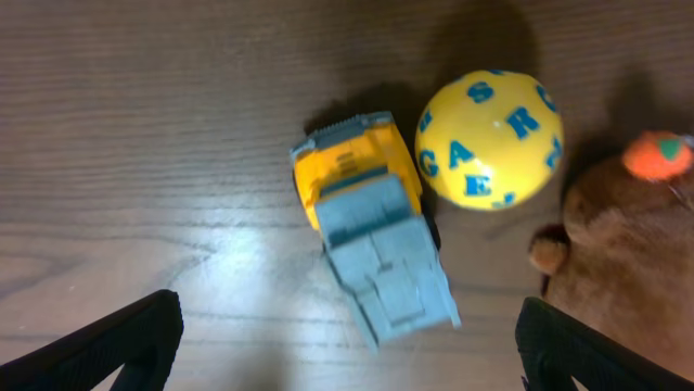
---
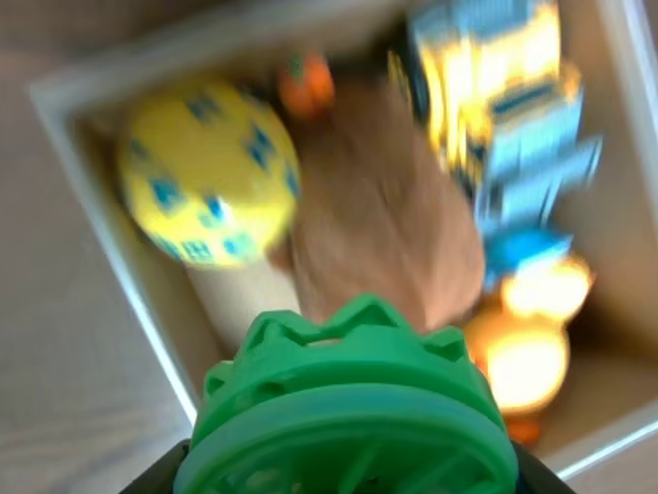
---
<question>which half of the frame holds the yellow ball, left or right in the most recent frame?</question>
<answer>left</answer>
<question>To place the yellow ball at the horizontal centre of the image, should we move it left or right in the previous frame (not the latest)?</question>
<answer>left</answer>
